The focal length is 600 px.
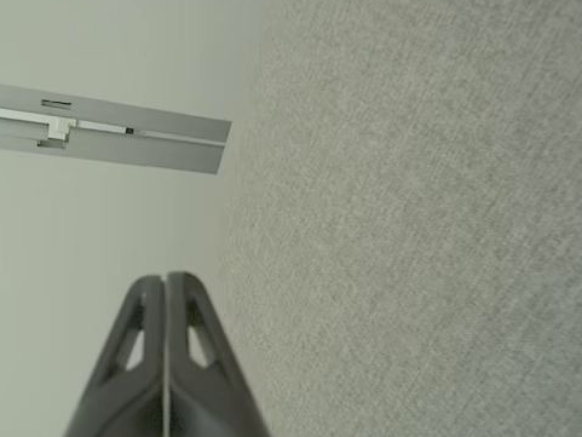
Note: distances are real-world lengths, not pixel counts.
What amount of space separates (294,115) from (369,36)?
73 mm

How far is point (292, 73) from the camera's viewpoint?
14.26 inches

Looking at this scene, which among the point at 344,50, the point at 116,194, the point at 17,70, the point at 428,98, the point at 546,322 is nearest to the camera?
the point at 546,322

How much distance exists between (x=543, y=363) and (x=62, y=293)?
2.479ft

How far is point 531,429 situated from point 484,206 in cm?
6.8

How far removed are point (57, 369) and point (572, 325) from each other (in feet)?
2.824

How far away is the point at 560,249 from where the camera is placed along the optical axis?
0.599ft

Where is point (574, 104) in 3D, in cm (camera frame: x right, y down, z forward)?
(7.5, -3.1, 18.6)

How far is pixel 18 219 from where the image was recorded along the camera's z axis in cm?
74.6

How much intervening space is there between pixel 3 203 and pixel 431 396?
66.6 centimetres

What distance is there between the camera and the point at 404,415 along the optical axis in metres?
0.226

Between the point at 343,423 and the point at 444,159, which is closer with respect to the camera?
the point at 444,159

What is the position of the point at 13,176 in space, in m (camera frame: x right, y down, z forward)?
(-0.350, -0.056, 0.714)

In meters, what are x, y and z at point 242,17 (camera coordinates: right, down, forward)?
(-0.057, -0.233, 0.710)

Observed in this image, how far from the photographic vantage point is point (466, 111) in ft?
0.728

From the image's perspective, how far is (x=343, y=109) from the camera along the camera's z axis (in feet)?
0.976

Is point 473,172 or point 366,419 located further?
point 366,419

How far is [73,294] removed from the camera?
827 millimetres

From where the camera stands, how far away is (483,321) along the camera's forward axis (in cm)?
20.1

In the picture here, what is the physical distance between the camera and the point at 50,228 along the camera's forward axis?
0.766 metres

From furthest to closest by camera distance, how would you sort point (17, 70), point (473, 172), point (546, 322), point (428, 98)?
point (17, 70) → point (428, 98) → point (473, 172) → point (546, 322)

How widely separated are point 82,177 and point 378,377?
0.598 metres

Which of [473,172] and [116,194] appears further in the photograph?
[116,194]
